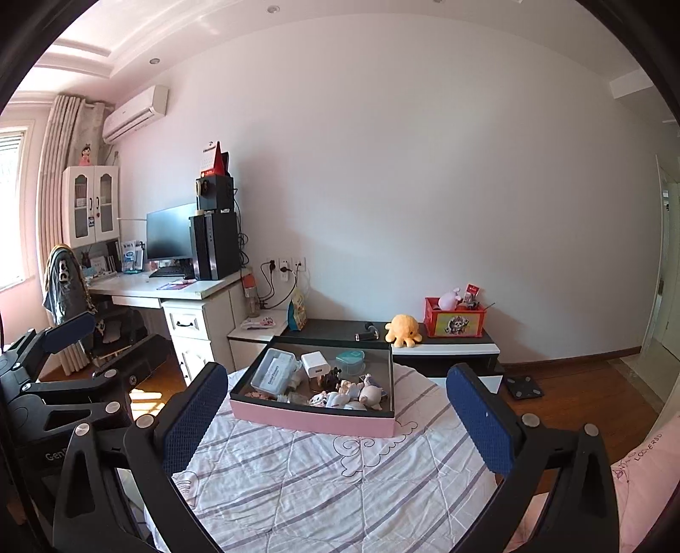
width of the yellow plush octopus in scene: 15.4 cm.
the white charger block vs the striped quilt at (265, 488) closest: The striped quilt.
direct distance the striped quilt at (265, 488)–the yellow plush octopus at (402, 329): 109.4 cm.
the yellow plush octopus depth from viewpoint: 127.5 cm.
